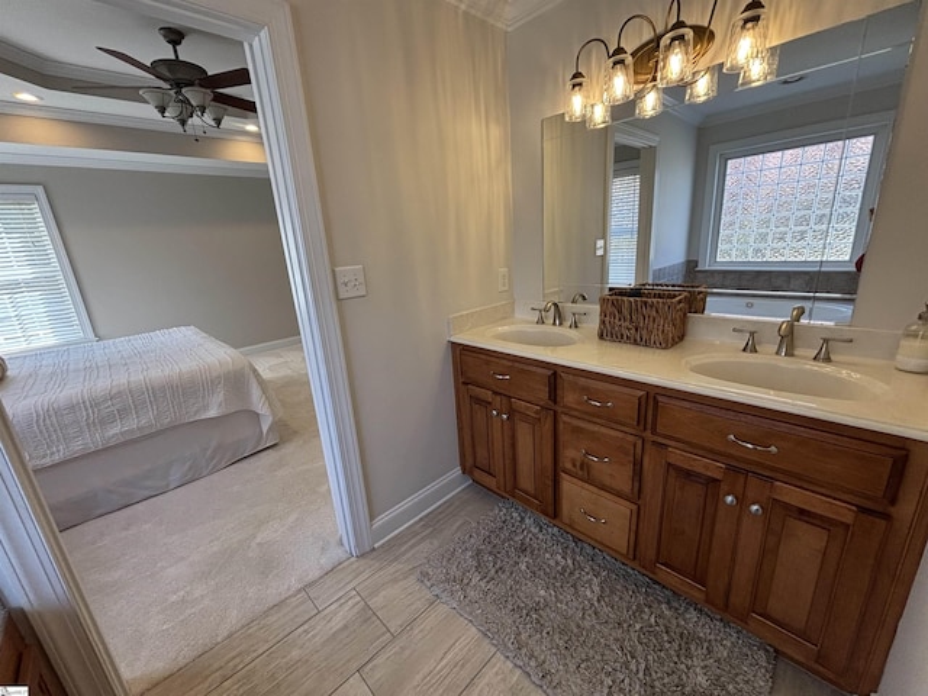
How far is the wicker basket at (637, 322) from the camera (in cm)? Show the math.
Edge pixels: (598, 314), (687, 321)
Actual size ≈ 36.4 cm
Size in the image = sqrt((687 - 598)^2 + (321 - 314)^2) = 89 px
Focal length ≈ 370 px
Distance = focal length * actual size / size in the image = 370 * 36.4 / 89 = 151.3 cm
